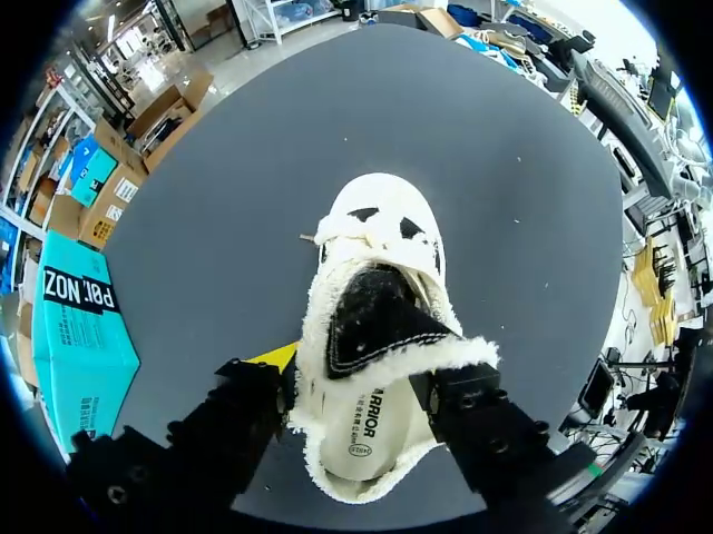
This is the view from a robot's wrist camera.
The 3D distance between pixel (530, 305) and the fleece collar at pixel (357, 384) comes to 8.0 in.
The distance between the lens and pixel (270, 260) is 8.1 in.
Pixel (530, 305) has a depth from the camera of 7.2 in.
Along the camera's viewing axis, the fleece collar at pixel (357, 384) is 2.8 in out.
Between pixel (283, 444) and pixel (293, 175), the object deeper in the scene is pixel (293, 175).
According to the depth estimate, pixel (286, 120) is 10.1 in from the camera.
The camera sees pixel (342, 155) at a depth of 9.2 in.
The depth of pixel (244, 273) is 8.1 in.
